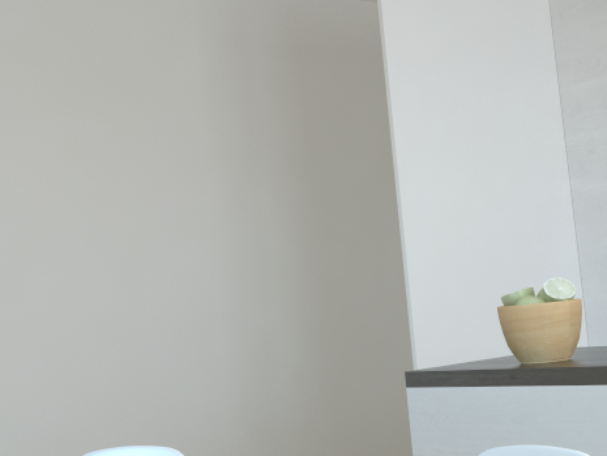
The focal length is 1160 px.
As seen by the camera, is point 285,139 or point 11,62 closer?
point 11,62

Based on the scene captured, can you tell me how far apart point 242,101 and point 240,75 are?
13 centimetres

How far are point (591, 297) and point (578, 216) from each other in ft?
1.11

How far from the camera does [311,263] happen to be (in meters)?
5.61

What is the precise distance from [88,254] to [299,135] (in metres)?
1.28

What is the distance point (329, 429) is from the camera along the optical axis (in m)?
5.57

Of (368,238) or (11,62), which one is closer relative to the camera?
(11,62)

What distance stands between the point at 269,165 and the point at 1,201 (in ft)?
4.38

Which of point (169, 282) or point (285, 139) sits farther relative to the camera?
point (285, 139)

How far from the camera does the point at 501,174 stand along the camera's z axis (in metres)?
4.52

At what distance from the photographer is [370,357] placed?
18.9ft

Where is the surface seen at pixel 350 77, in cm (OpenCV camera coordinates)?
(24, -77, 589)

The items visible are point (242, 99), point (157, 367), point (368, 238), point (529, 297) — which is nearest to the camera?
point (529, 297)

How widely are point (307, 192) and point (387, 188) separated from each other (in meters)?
0.52

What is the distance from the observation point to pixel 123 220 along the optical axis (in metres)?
5.03

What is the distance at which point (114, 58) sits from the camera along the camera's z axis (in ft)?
16.7

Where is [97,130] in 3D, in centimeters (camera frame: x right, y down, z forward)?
(-88, -42, 500)

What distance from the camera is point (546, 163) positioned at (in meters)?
4.68

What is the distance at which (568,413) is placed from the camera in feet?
8.25

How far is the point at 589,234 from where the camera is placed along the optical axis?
4.69 metres

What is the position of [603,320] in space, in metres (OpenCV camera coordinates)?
(1.22, 0.38, 4.65)

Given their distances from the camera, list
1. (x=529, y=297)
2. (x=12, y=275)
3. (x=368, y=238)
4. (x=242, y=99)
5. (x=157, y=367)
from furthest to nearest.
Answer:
(x=368, y=238) → (x=242, y=99) → (x=157, y=367) → (x=12, y=275) → (x=529, y=297)

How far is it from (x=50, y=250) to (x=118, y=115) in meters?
0.67
